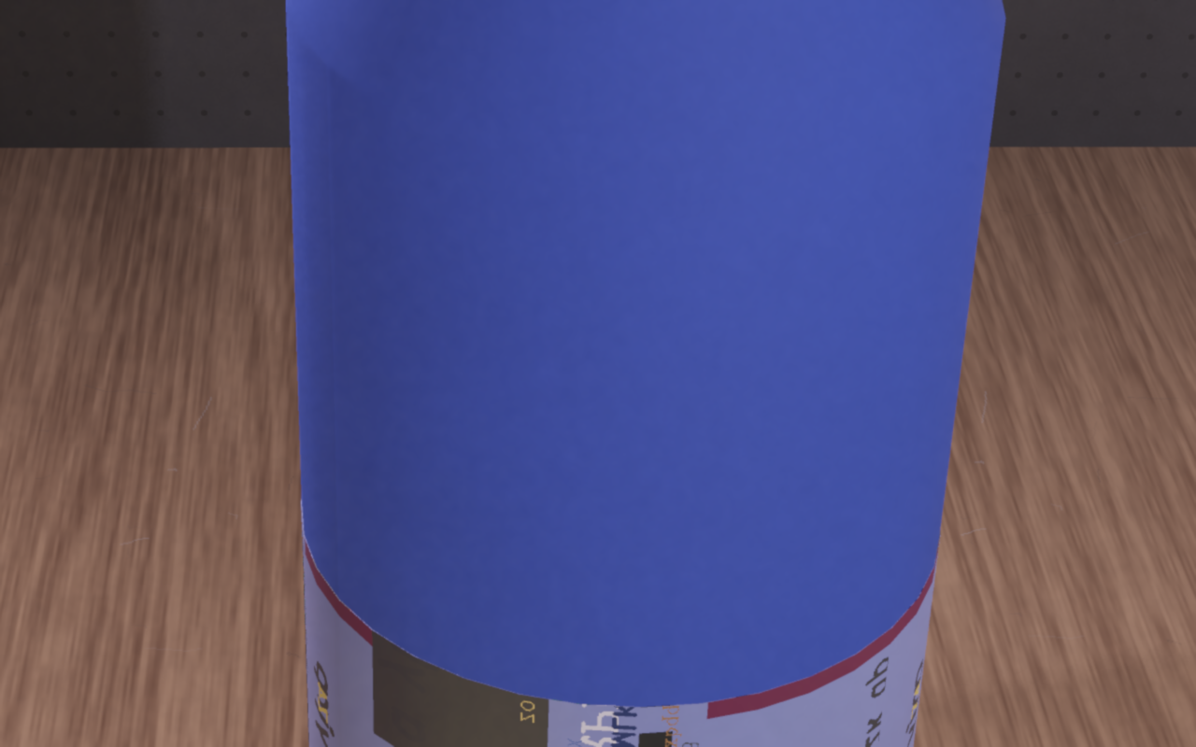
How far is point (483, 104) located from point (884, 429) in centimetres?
6.8

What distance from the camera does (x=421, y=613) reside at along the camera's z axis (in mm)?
337

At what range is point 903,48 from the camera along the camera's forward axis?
0.992ft

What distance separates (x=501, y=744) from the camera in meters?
0.342

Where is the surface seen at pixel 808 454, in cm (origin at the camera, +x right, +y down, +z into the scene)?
(2.5, 1.0, 32.0)

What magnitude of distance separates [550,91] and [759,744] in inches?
3.78

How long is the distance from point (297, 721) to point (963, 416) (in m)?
0.199

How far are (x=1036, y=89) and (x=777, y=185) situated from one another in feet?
1.657

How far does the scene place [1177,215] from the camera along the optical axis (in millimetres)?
765

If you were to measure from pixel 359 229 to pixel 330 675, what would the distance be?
0.075 meters

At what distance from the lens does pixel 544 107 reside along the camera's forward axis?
29.3 cm

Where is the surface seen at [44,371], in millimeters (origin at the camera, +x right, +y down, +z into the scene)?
(-140, -1, 677)

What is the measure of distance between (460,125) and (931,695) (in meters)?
0.313

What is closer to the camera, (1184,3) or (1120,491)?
(1120,491)

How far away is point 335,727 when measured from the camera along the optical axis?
1.198 ft

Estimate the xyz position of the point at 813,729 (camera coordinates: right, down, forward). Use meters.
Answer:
(0.028, 0.046, 0.347)

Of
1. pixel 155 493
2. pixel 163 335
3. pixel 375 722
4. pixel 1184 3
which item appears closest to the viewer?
pixel 375 722

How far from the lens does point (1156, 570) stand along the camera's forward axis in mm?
622

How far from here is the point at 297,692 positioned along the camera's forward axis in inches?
22.63

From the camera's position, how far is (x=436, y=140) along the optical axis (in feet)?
0.983

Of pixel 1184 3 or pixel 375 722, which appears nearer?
pixel 375 722

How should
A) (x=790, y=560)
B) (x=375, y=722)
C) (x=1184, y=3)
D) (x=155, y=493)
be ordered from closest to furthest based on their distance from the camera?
(x=790, y=560)
(x=375, y=722)
(x=155, y=493)
(x=1184, y=3)
